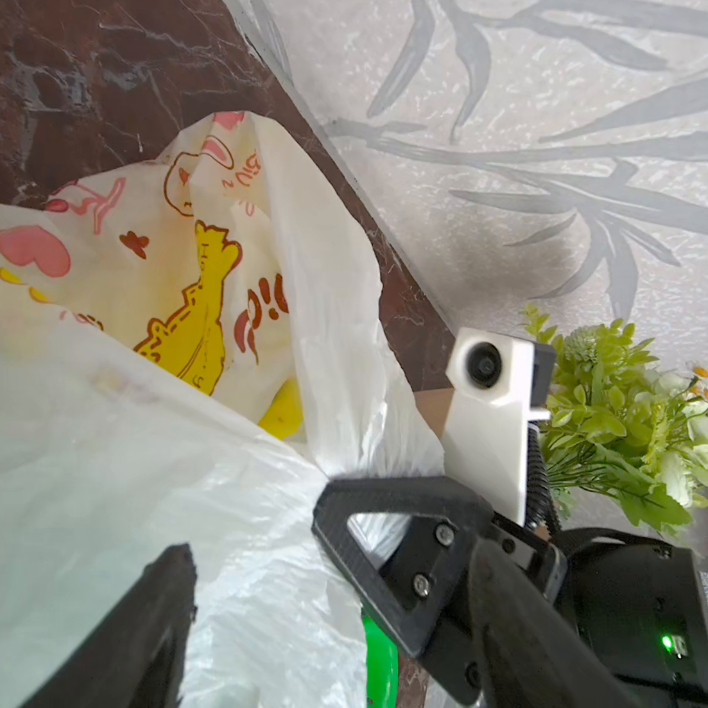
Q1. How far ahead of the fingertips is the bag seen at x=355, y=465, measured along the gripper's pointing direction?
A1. 6.1 centimeters

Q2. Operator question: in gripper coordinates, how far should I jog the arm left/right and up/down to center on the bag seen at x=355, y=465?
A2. right: 1.0 centimeters; down: 3.2 centimeters

